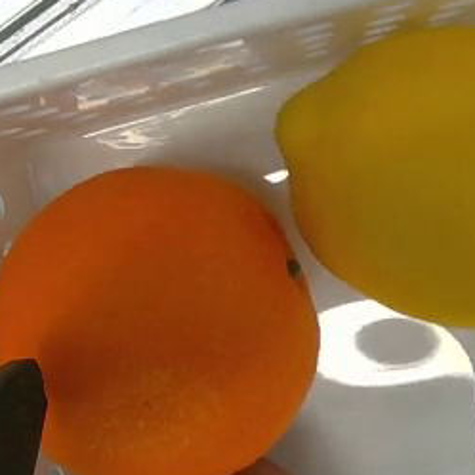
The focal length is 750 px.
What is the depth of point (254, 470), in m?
0.204
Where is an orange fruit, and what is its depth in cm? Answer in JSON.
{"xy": [155, 298], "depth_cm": 15.2}
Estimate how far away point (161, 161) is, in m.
0.210
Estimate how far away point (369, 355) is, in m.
0.219
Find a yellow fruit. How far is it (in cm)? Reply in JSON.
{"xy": [474, 180], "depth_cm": 15.5}
